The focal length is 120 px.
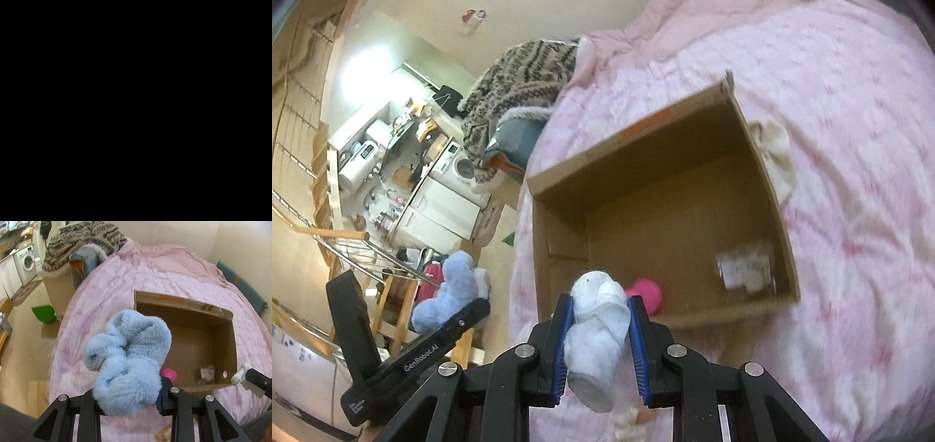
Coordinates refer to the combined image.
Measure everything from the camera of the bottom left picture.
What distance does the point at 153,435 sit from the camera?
19.3 centimetres

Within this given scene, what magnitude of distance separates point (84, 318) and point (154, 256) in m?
1.20

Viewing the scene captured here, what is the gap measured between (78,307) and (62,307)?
61.2 centimetres

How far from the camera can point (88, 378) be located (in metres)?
0.27

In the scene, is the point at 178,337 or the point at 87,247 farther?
the point at 87,247

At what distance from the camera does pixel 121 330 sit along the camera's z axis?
4.07 inches

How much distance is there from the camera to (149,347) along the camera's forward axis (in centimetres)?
9.3

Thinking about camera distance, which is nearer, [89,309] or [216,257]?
[89,309]

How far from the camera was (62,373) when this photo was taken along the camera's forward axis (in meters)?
0.28

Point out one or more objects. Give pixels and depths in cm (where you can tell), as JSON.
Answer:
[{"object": "fluffy blue sock", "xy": [129, 359], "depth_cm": 8.6}, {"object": "white sock", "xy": [240, 375]}, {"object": "pink bedspread", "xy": [118, 286], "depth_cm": 51.9}, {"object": "box", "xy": [223, 321], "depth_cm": 27.3}]

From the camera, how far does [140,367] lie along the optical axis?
7.6 centimetres

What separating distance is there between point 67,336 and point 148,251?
136.1 centimetres

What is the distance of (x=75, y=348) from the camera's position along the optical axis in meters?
0.32

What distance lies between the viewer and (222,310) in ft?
1.04

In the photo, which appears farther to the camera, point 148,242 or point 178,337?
point 148,242

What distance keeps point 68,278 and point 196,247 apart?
175.5 cm

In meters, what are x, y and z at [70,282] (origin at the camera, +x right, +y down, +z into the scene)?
(-0.406, -0.310, 0.612)

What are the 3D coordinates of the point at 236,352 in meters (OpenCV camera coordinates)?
(0.270, 0.054, 0.230)
